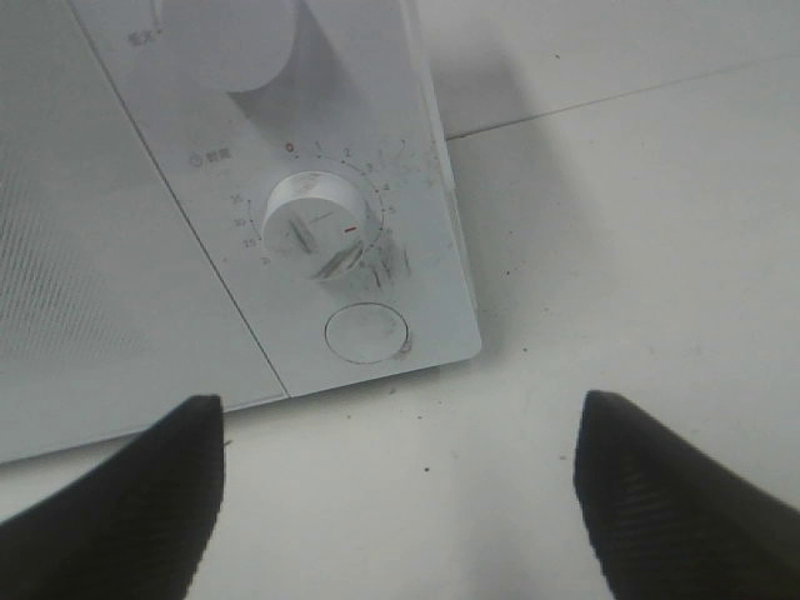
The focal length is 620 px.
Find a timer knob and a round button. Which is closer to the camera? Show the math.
Timer knob: pixel (315, 221), depth ≈ 21.5 cm
Round button: pixel (368, 331), depth ≈ 26.6 cm
Depths: 21.5 < 26.6
Answer: timer knob
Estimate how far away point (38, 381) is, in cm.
28.1
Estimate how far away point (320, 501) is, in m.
0.26
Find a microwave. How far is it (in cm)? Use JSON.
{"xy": [229, 215], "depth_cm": 23.0}
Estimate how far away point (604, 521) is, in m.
0.11
